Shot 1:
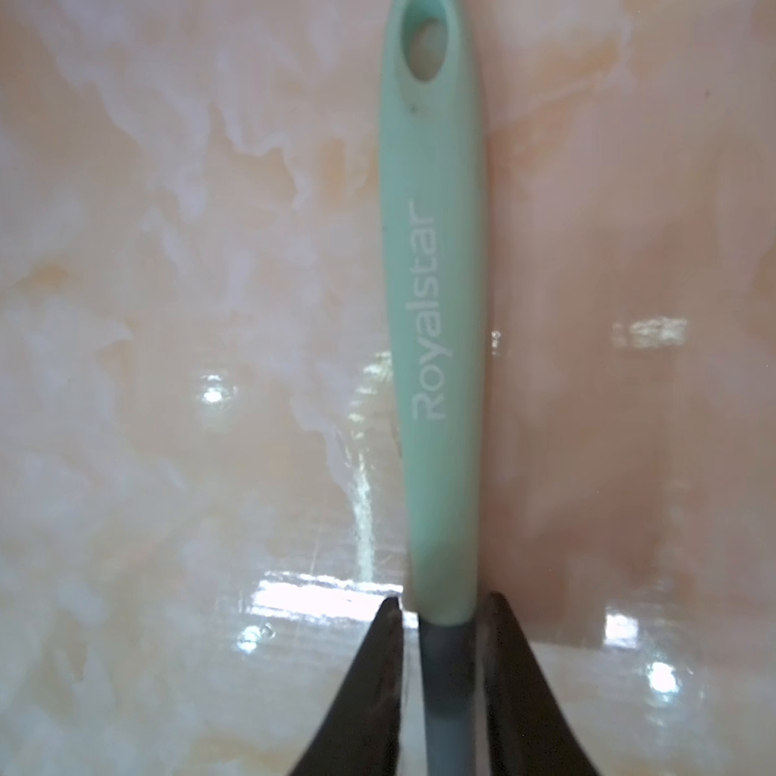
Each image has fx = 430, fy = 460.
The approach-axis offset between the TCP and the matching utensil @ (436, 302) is 1.1 cm.
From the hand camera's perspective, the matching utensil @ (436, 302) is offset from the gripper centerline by 6.4 cm up.
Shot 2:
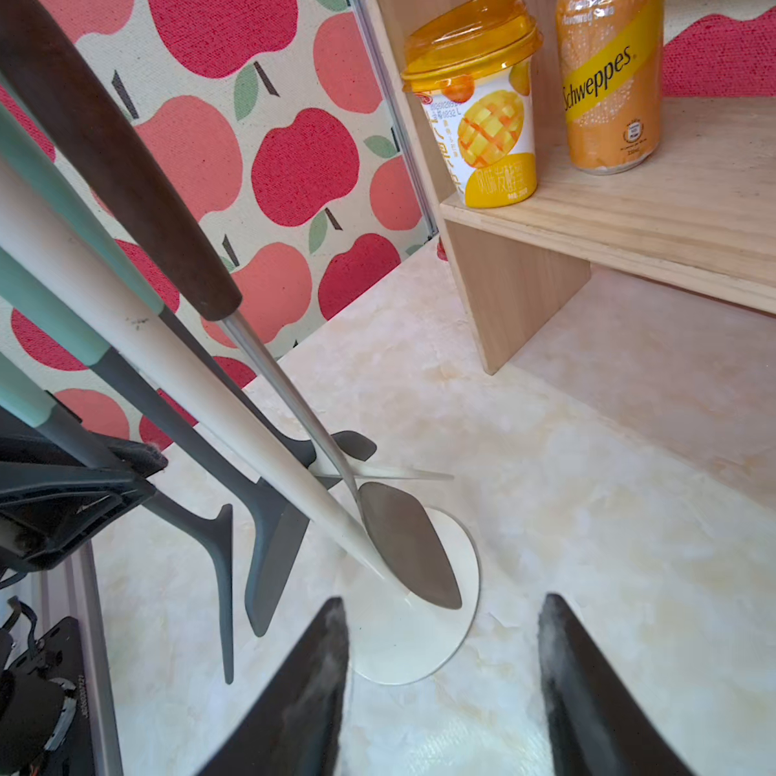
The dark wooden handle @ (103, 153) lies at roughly 13.5 cm from the camera.
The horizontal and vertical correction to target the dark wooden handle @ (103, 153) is 10.6 cm to the left and 8.5 cm up.
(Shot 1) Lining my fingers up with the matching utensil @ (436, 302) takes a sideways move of 0.1 cm to the left.
